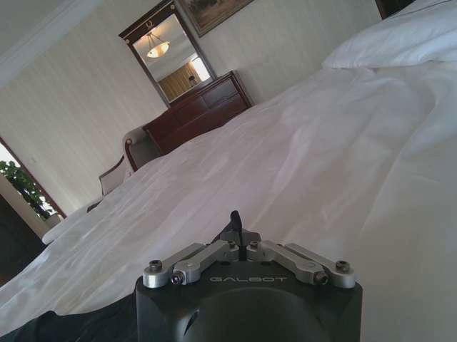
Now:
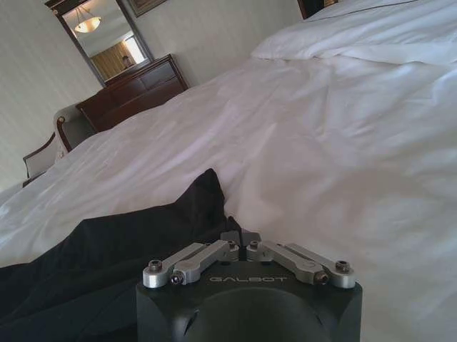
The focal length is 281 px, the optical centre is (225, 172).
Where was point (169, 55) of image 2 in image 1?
[231, 72]
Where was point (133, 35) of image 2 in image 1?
[198, 55]
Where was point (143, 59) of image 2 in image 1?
[207, 77]
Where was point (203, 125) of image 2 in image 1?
[258, 171]
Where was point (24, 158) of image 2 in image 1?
[99, 177]
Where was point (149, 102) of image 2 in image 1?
[211, 122]
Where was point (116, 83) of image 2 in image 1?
[180, 103]
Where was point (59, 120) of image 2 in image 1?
[127, 142]
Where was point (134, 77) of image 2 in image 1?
[197, 96]
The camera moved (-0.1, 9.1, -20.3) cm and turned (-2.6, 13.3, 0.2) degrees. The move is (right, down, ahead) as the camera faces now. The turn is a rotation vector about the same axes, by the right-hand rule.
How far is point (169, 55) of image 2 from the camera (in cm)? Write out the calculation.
In image 1: (231, 72)
Lens distortion: small
Corrected for the turn = (231, 72) rotated by (2.6, -13.3, -0.2) degrees = (164, 55)
Parallax in x = 164 - 169 = -5 px, too small to triangulate
Estimated depth ≈ 291.2 cm
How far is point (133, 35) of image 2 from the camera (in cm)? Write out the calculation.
In image 1: (198, 55)
Lens distortion: small
Corrected for the turn = (198, 55) rotated by (2.6, -13.3, -0.2) degrees = (128, 33)
Parallax in x = 128 - 133 = -5 px, too small to triangulate
Estimated depth ≈ 318.7 cm
